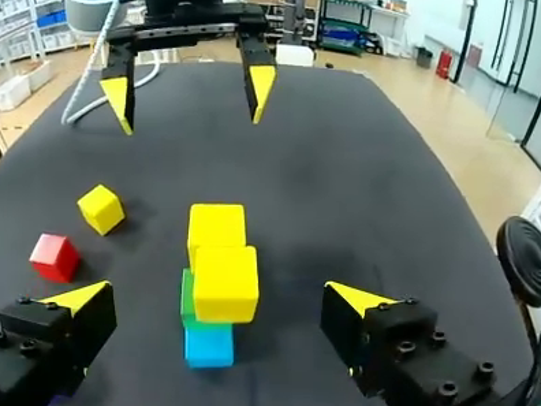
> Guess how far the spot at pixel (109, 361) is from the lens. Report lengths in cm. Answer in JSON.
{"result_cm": 16.2}
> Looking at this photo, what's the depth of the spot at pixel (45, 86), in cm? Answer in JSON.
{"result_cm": 221.6}
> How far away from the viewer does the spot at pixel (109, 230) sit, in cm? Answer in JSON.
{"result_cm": 24.4}
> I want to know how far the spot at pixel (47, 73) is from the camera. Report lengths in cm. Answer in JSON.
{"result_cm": 227.8}
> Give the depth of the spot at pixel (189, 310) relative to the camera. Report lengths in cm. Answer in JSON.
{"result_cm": 14.7}
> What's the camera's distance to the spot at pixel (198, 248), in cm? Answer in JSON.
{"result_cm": 14.4}
